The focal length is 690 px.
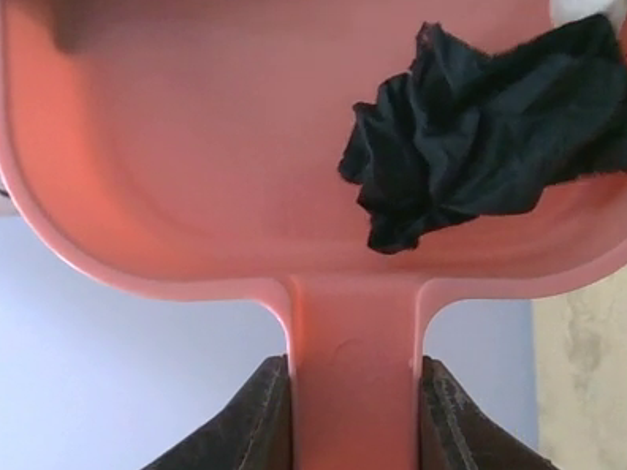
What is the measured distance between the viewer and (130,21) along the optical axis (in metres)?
0.16

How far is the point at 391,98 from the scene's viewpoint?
14.6 centimetres

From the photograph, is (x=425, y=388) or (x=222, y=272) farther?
(x=222, y=272)

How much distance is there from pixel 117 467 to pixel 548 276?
856 millimetres

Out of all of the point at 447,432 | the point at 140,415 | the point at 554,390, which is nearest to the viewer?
the point at 447,432

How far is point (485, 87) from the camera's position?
5.64 inches

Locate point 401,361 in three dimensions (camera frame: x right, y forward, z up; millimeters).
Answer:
(17, 126, -24)

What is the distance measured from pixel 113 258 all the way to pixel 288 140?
47 mm

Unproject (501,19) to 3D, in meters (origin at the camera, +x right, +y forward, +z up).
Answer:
(0.042, 0.155, 0.048)

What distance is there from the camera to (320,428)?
0.13 meters

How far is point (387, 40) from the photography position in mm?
157

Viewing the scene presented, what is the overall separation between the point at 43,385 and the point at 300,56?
0.83 m

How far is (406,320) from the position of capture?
0.13 metres

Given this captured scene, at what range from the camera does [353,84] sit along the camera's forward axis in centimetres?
15.7

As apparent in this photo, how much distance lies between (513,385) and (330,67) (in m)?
0.84

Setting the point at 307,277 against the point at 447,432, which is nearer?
the point at 447,432

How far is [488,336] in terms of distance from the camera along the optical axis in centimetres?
91.2

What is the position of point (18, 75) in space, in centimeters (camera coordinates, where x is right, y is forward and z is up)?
(-5.8, 14.3, 3.2)

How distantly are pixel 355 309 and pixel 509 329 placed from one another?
0.83 meters

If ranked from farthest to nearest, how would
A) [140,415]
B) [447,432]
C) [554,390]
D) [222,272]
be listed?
[140,415], [554,390], [222,272], [447,432]

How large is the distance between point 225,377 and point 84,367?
0.579 ft

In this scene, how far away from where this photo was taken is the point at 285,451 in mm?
96

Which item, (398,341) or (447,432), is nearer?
(447,432)
